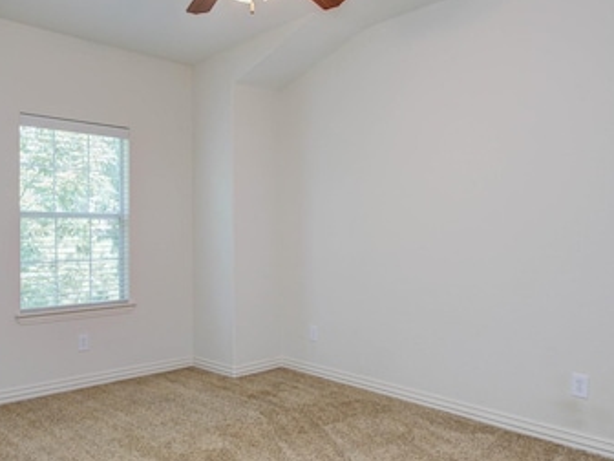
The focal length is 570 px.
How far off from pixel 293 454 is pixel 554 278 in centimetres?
168

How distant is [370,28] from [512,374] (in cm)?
243

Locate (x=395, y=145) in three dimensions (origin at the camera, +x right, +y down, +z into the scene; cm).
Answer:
(57, -57, 395)

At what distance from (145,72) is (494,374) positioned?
10.8 ft

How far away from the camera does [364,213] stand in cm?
411

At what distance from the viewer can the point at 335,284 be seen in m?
4.30

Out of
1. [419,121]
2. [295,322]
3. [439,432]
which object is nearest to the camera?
[439,432]

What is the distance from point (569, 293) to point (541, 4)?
1.55 m

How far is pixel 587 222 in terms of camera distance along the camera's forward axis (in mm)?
3126

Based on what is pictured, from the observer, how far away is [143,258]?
433cm

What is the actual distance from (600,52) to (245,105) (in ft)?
7.75

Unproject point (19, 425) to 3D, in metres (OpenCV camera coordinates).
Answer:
(-1.70, 1.15, 3.10)

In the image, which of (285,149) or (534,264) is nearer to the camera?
(534,264)

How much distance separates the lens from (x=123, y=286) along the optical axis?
166 inches

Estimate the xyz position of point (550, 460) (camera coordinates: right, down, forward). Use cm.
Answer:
(117, 113, 294)

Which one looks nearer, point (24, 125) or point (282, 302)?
point (24, 125)

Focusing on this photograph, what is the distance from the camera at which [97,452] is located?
276 cm

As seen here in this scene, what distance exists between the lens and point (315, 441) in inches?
120

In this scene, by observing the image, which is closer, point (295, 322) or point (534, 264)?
point (534, 264)

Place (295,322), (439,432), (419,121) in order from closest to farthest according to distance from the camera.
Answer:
(439,432) → (419,121) → (295,322)

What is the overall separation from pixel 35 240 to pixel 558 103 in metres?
3.31

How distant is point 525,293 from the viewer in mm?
3359

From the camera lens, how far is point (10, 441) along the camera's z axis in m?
2.85
